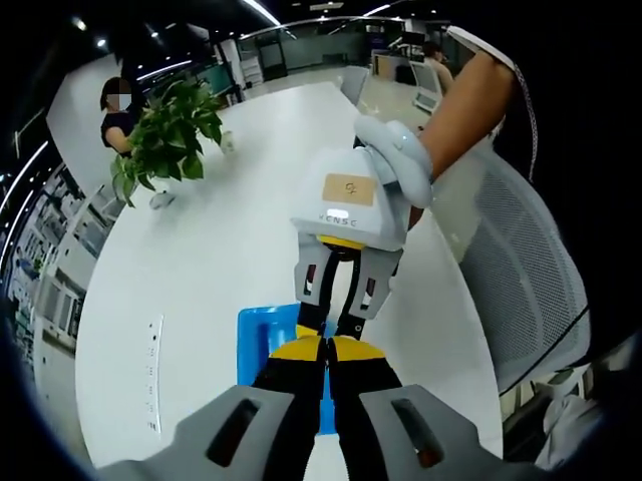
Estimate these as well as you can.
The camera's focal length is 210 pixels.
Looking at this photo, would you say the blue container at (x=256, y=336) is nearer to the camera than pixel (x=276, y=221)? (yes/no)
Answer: yes
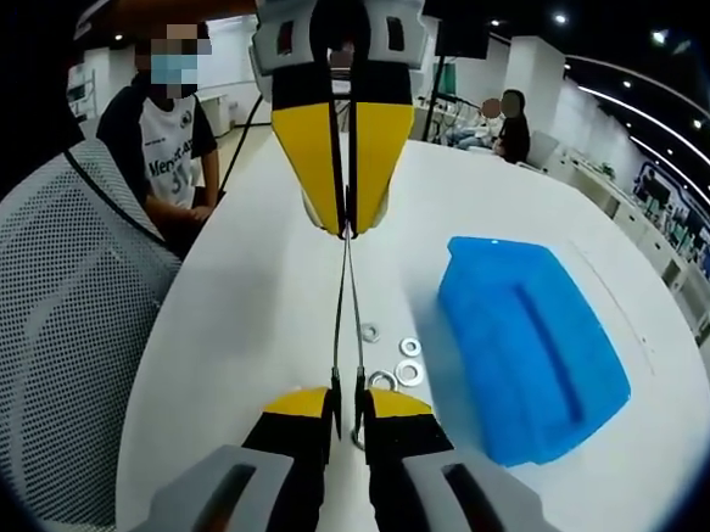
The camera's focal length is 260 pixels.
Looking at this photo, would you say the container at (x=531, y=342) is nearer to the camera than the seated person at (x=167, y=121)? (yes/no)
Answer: yes
